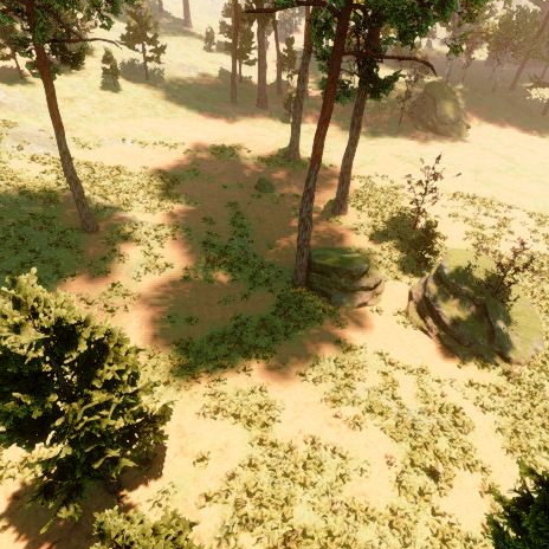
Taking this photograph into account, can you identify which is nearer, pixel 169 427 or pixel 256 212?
pixel 169 427

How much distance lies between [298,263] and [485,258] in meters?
11.5

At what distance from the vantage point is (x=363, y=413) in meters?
16.4

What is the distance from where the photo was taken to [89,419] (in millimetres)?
9307

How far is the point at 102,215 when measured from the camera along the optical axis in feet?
86.7

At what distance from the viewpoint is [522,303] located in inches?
831

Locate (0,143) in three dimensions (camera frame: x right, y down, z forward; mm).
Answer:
(-20347, -9727, 30376)

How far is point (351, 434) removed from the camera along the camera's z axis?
1561 centimetres

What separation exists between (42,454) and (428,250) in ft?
75.8

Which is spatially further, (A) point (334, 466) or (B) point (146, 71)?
(B) point (146, 71)

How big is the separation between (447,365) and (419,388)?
260 cm

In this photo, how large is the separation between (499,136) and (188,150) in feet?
129

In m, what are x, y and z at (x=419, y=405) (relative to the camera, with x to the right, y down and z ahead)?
(6.99, 6.29, 17.50)

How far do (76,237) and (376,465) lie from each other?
71.1 ft

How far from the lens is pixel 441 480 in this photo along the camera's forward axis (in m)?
14.4

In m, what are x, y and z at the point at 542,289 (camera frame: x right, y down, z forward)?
(18.12, 1.00, 24.22)

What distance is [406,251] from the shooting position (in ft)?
88.7

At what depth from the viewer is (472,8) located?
1825 cm

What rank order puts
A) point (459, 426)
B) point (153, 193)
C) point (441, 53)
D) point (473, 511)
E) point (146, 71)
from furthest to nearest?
point (441, 53) > point (146, 71) > point (153, 193) > point (459, 426) > point (473, 511)

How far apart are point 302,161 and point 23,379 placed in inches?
1268

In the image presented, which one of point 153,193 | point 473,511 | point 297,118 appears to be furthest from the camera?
point 297,118

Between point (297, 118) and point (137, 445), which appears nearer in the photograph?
point (137, 445)

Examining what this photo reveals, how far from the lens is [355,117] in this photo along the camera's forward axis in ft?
86.3
